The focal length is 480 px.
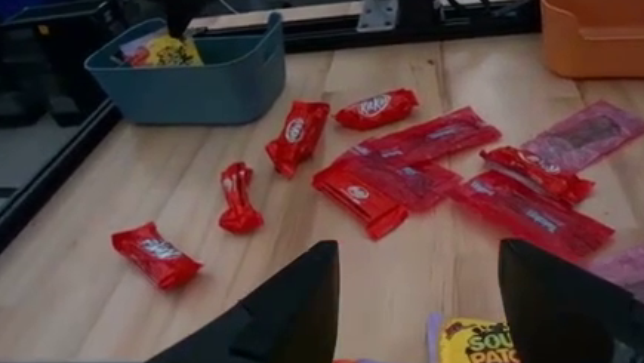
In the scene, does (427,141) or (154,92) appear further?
(154,92)

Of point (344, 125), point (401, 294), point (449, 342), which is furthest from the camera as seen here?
point (344, 125)

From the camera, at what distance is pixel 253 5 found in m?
2.803

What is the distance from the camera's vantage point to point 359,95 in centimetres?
54.2

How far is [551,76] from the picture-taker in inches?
19.62

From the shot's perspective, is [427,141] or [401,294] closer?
[401,294]

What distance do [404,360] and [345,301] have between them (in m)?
0.060

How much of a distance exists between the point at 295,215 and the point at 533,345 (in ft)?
1.068

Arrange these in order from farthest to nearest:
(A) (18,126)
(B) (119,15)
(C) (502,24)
1. (A) (18,126)
2. (B) (119,15)
3. (C) (502,24)

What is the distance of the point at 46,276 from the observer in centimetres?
40.7

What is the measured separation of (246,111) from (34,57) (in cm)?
227.8

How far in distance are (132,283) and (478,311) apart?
0.257 metres

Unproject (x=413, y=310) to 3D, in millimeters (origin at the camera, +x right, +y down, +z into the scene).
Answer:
(60, 84, 309)

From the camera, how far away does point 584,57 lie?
0.460 metres

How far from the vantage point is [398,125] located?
1.572 ft

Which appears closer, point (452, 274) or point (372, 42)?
point (452, 274)

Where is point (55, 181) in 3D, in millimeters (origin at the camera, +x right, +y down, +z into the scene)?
(-266, 0, 508)

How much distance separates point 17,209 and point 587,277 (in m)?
0.501

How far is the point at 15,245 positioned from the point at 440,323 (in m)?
0.378

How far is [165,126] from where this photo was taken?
0.567 meters

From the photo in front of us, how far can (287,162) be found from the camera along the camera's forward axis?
0.444m

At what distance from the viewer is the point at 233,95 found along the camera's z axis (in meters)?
0.505

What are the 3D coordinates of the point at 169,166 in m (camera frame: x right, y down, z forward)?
(-0.152, -0.015, 0.501)
